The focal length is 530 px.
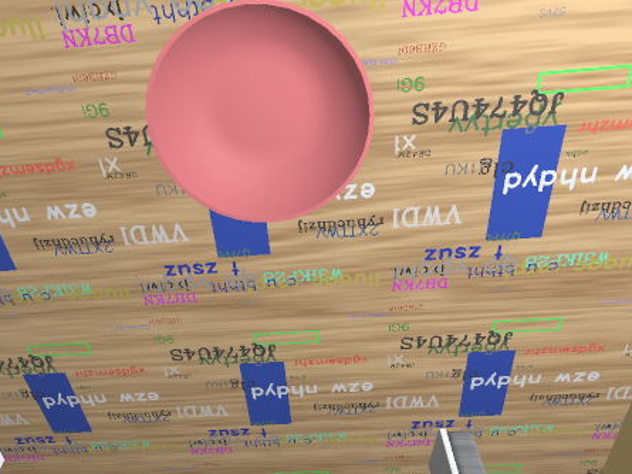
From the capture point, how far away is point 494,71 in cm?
37.5

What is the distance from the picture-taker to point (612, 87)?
384 millimetres

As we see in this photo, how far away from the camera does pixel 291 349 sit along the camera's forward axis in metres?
0.509

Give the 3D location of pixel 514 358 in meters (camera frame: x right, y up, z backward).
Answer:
(0.194, -0.120, -0.523)

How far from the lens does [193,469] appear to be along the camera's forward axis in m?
0.609

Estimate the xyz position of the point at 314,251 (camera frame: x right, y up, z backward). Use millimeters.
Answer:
(-2, -13, -449)

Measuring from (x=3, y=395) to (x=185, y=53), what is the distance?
0.427 meters

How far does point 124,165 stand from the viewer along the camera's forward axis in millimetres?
401

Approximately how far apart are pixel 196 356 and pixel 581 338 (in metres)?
0.371

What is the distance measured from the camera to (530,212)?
0.435 m

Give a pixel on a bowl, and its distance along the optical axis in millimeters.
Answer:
(260, 109), 378 millimeters

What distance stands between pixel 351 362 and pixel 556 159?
25.8 centimetres

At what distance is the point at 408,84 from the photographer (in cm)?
37.7

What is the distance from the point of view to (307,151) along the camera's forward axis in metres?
0.393

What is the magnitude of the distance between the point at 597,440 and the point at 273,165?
0.487 meters
